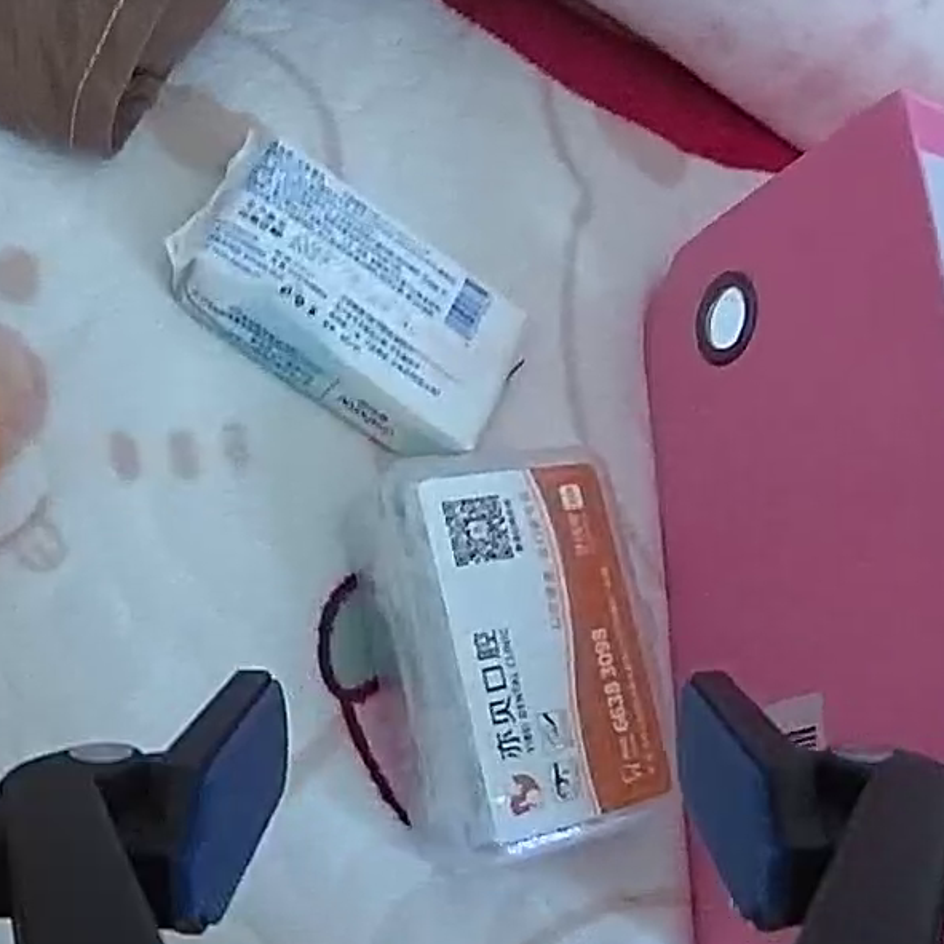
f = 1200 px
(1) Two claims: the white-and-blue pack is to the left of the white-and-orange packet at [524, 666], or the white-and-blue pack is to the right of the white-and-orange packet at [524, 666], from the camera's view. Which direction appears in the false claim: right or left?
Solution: right
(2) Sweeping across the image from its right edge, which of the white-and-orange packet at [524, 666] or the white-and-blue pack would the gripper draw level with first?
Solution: the white-and-orange packet
